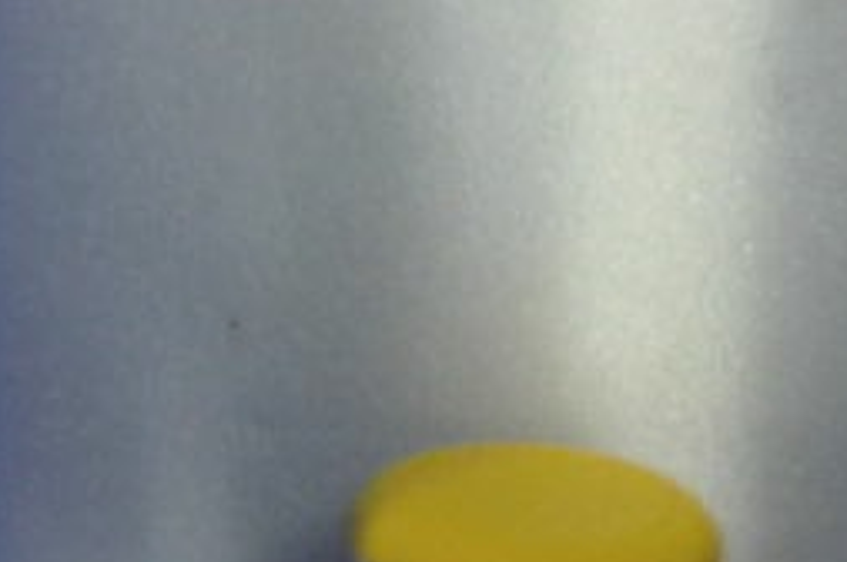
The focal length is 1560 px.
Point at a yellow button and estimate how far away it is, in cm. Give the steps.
Position in the image: (510, 543)
Opposite edges: (356, 545), (718, 545)
Apparent span = 718 - 356 = 362 px
Real span ≈ 4.2 cm
Depth = focal length * real span / apparent span = 1560 * 4.2 / 362 = 18.1 cm
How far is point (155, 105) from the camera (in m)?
0.18
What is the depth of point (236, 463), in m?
0.18
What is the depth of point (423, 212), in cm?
18.2
